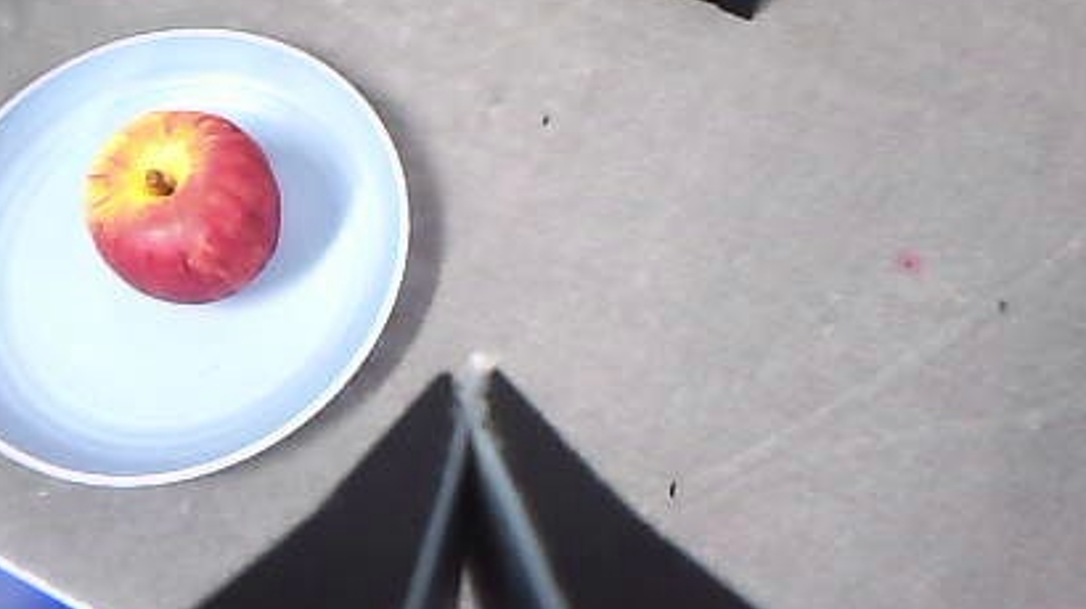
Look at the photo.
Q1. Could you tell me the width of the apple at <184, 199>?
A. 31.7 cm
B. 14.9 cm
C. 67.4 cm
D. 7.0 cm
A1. D

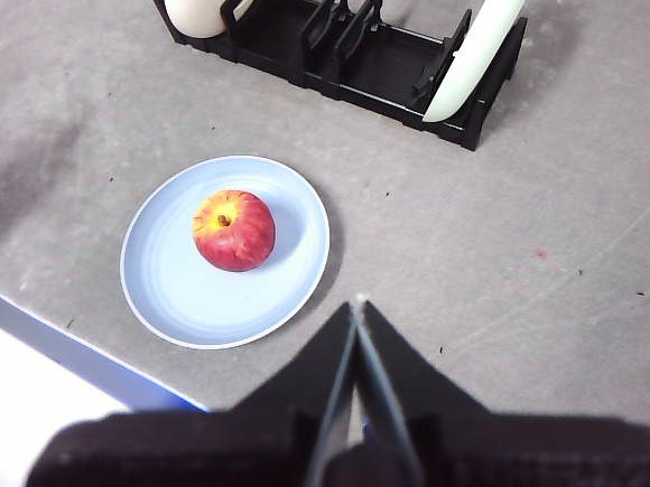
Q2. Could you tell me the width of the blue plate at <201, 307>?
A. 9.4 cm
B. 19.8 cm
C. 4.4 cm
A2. B

